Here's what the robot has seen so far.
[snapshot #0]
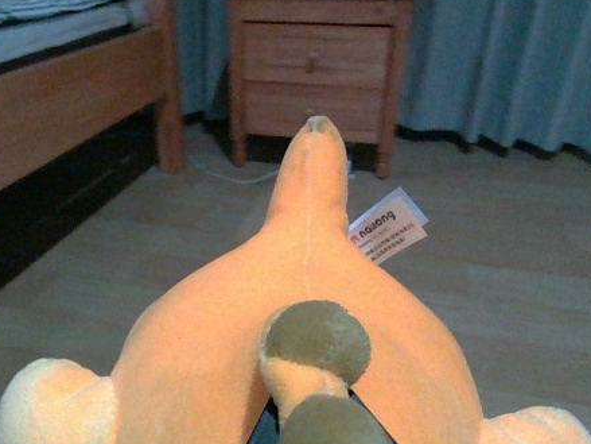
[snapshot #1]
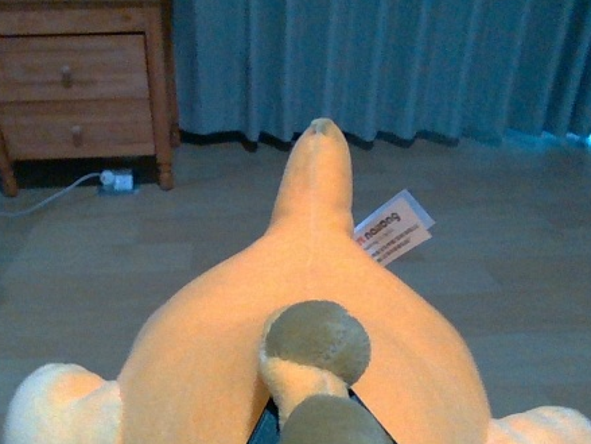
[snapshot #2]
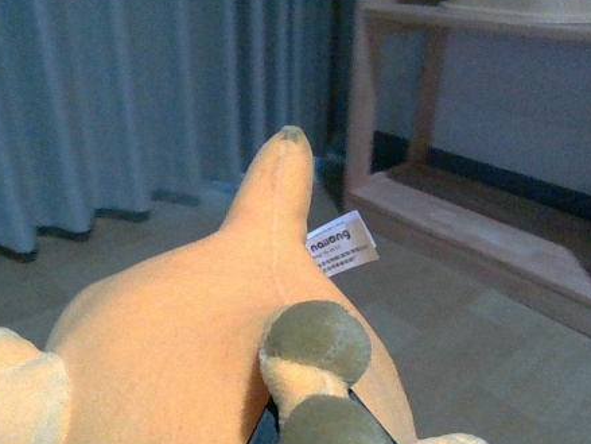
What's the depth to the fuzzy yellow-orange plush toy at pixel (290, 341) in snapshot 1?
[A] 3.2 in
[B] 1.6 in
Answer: A
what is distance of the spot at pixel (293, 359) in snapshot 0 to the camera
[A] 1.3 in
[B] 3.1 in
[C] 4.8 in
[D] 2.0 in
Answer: B
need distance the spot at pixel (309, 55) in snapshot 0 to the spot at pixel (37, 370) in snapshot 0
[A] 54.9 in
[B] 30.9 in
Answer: A
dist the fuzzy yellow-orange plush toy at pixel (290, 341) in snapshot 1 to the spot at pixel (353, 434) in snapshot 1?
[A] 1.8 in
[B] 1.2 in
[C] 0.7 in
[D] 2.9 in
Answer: C
